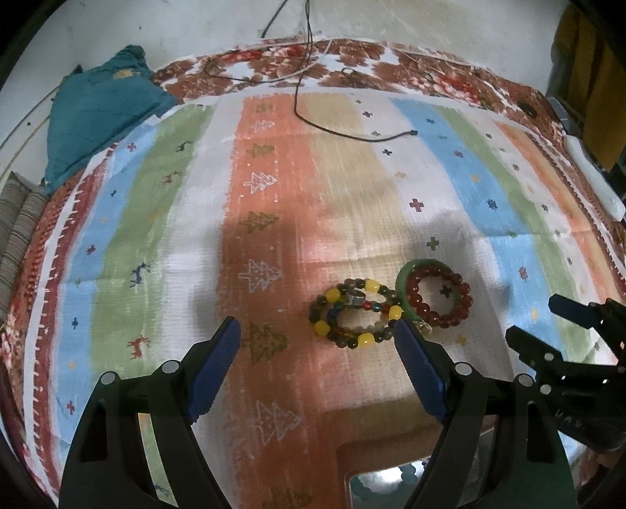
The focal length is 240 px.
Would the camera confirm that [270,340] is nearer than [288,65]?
Yes

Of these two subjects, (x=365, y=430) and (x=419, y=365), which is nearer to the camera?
(x=419, y=365)

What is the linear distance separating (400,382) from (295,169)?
0.907ft

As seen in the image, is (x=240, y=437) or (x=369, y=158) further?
(x=369, y=158)

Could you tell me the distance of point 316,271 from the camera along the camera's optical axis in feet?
0.771

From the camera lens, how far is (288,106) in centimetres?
39.0

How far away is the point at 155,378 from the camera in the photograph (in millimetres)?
63

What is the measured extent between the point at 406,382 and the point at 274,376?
0.116m

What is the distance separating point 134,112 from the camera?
369 millimetres

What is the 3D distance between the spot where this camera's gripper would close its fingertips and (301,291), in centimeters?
9.4

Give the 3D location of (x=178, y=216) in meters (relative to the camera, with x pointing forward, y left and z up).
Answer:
(0.257, 0.170, 0.052)

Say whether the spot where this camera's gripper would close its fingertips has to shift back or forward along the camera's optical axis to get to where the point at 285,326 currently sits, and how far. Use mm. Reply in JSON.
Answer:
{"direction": "forward", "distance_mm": 75}

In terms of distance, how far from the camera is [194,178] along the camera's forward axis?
29.2 centimetres

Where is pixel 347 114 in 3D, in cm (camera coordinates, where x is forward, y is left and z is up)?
(38.3, -5.5, 26.4)

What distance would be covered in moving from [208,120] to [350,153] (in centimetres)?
28.2

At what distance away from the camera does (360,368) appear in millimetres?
190

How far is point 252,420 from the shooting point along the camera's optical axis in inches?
6.20

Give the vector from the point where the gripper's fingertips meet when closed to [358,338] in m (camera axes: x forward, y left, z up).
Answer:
(0.065, -0.036, -0.034)

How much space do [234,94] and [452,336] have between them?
1.935 feet

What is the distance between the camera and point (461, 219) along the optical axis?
0.271m

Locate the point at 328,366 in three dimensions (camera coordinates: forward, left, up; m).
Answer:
(0.189, -0.009, -0.091)

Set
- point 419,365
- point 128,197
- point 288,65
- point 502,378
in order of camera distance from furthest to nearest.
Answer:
point 288,65 > point 128,197 > point 502,378 > point 419,365

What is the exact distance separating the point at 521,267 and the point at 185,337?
407 mm

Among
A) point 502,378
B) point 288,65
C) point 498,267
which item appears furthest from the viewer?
point 288,65

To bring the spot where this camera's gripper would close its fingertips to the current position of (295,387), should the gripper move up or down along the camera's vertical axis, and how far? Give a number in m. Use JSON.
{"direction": "down", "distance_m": 0.071}

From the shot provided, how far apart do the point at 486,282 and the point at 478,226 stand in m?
0.082

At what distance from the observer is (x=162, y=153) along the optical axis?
32.7 centimetres
